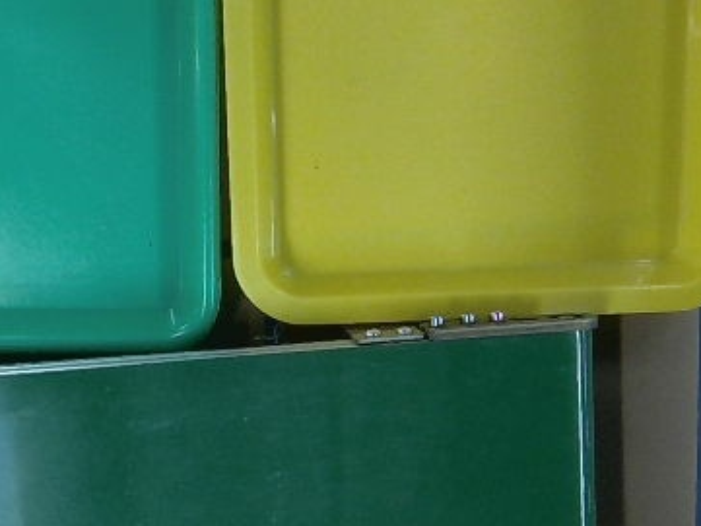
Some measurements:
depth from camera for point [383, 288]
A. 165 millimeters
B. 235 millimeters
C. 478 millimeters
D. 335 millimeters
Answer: C.
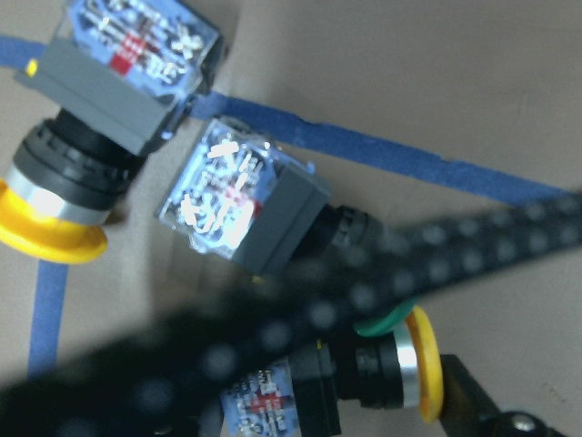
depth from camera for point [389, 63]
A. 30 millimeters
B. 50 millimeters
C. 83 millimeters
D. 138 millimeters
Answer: D.
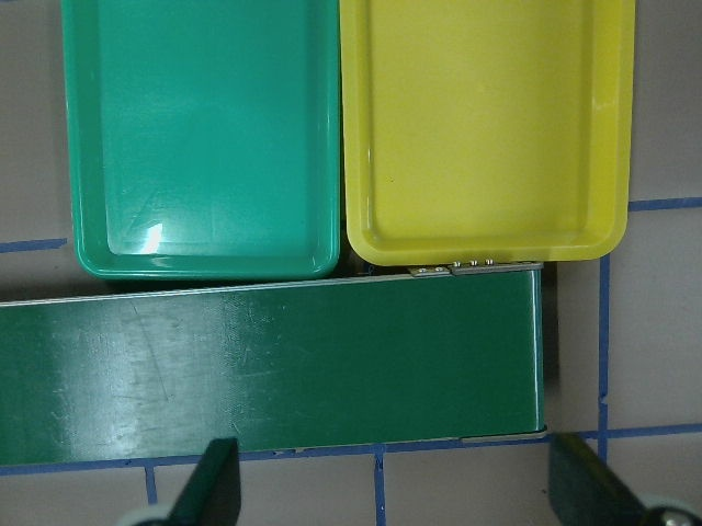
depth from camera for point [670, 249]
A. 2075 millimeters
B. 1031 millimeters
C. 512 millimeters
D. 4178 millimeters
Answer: C.
